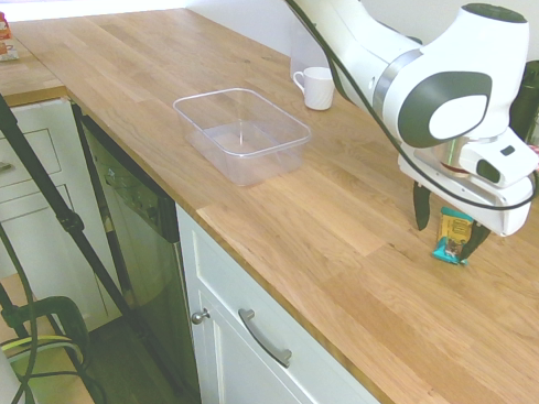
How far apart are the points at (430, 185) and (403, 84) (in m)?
0.23
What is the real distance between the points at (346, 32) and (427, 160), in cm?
22.1
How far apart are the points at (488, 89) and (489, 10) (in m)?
0.08
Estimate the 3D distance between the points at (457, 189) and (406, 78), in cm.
20.8
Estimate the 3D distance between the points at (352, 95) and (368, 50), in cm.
5.3
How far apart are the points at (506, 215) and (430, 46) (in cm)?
22.1
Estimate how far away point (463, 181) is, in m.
0.56
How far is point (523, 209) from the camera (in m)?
0.52
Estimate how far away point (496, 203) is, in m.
0.52
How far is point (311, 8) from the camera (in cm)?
41.5
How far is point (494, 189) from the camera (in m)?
0.51
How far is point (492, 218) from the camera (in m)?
0.54
